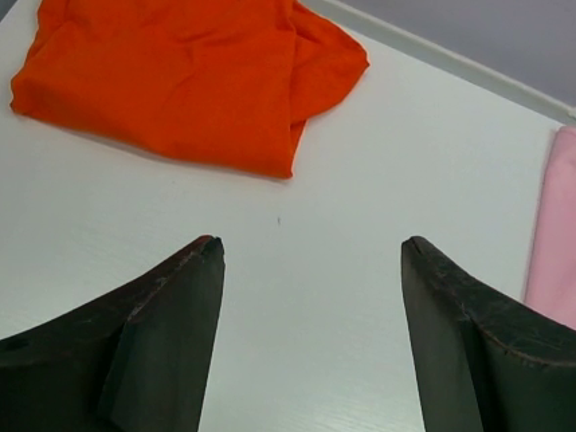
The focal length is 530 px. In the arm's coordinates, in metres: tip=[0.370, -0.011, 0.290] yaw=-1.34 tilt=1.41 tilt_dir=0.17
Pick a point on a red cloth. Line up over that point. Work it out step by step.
Red cloth: at (164, 58)
Spot straight below the gripper: (203, 384)
Offset right in the picture ≈ -0.067 m
Offset up in the picture ≈ 0.257 m
Picture right, in the arm's axes = (cos(yaw), sin(yaw)) = (cos(-1.34), sin(-1.34)) = (0.229, -0.973)
Picture up, in the arm's axes = (-sin(yaw), cos(yaw)) = (0.973, 0.229)
Move = offset right × picture right + offset up × picture up = -0.067 × (0.229, -0.973) + 0.257 × (0.973, 0.229) = (0.235, 0.124) m
New position = tip + move = (0.370, -0.011) + (0.235, 0.124) = (0.605, 0.113) m
Length of the move = √(0.235² + 0.124²) = 0.266 m
Lined up to begin with (within 0.02 m)? 0.266 ≥ 0.02, so no
